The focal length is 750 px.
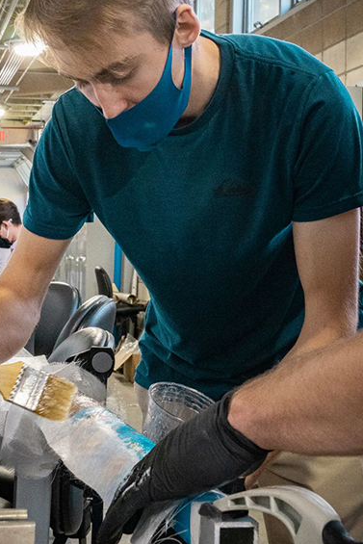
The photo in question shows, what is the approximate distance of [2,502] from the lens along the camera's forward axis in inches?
78.0

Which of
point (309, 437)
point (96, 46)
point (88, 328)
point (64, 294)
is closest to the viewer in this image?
point (309, 437)

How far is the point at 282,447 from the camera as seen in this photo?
0.72 meters

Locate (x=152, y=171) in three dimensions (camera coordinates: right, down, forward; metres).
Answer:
(-0.05, -0.18, 1.35)

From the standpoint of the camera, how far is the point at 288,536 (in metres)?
1.31

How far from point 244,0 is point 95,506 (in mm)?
5505

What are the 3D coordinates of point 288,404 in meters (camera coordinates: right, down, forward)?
(0.09, 0.12, 0.68)

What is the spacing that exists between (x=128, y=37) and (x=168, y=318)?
54cm

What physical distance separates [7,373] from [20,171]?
49.9 feet

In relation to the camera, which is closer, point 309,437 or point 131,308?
point 309,437

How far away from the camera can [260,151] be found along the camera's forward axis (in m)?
1.29

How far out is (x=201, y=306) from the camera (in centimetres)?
137

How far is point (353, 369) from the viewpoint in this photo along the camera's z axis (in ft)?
2.02

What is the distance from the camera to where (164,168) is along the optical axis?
1335 millimetres

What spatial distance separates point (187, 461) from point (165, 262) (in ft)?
2.05

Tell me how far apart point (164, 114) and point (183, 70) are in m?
0.08

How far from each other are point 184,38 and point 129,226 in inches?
14.3

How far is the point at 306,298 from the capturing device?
3.96 feet

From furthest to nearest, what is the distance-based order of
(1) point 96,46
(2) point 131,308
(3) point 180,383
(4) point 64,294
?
(2) point 131,308, (4) point 64,294, (3) point 180,383, (1) point 96,46

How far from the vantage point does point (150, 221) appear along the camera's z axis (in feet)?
4.47

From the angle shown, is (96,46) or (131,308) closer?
(96,46)

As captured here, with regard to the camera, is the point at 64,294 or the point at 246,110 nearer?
the point at 246,110

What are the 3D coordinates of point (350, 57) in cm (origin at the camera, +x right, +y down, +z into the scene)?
(107, -136, 474)
